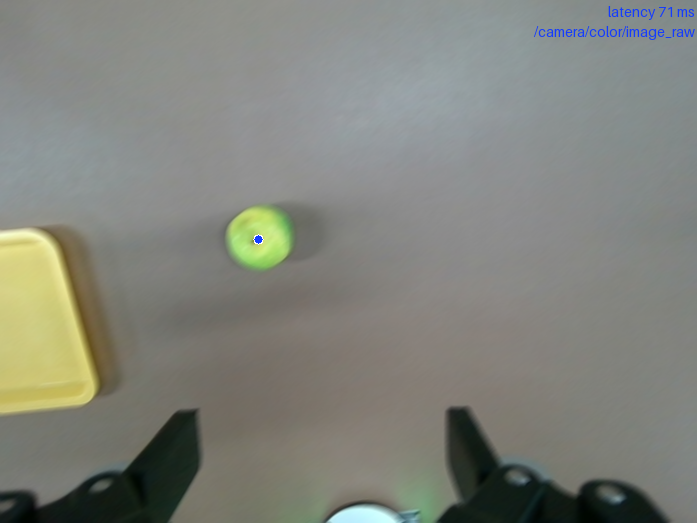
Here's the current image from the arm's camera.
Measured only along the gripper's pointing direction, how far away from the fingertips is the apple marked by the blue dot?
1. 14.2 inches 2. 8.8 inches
1. 14.2 inches
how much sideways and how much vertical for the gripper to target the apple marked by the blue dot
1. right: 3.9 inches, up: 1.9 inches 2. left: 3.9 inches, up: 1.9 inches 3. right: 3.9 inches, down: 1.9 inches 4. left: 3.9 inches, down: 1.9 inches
2. left: 3.9 inches, up: 1.9 inches
